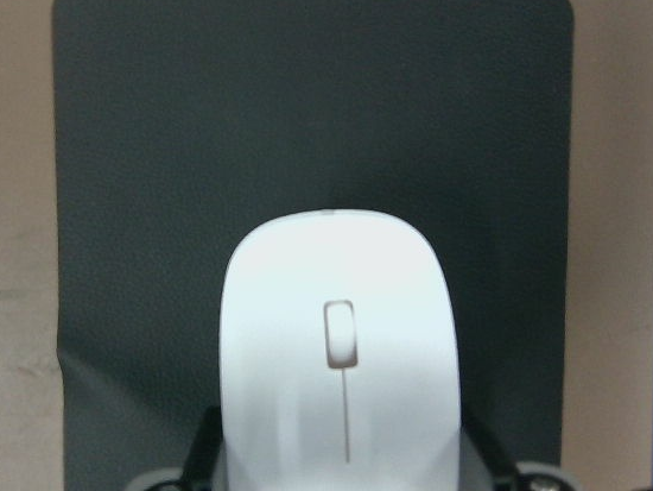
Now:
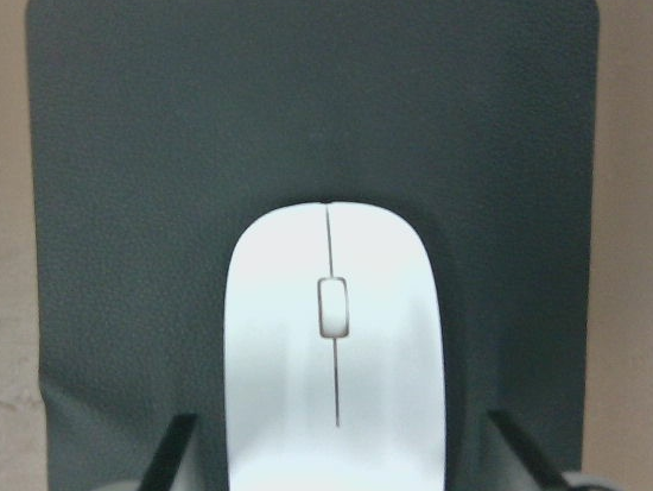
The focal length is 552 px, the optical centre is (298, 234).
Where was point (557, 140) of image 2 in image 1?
[536, 130]
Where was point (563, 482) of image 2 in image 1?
on the gripper
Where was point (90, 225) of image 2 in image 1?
[107, 204]
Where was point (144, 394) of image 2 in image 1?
[154, 362]
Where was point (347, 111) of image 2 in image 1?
[343, 102]
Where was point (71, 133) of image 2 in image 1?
[91, 120]
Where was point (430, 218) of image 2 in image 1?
[419, 201]
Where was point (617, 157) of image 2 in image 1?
[592, 146]
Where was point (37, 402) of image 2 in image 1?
[55, 369]
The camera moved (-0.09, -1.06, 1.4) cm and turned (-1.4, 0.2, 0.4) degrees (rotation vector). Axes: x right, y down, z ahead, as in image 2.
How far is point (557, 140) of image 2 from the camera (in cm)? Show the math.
Match in image 1: (536, 130)
Lens distortion: small
Without the rotation = (536, 130) rotated by (1.4, -0.2, -0.4) degrees = (534, 114)
Parallax in y = 114 − 140 = -26 px
Pixels from centre = 114 − 234 = -120 px
Depth = (focal length × move down − pixels from centre × move ahead) / parallax = (552 × (-1.06) − (-120) × 1.4) / (-26) = (-585.12 − (-168)) / (-26) = -417.12 / (-26) = 16.0 cm
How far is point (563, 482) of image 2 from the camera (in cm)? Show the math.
Match in image 1: it moves with the camera, so can't triangulate
Depth by eye ≈ 11.3 cm
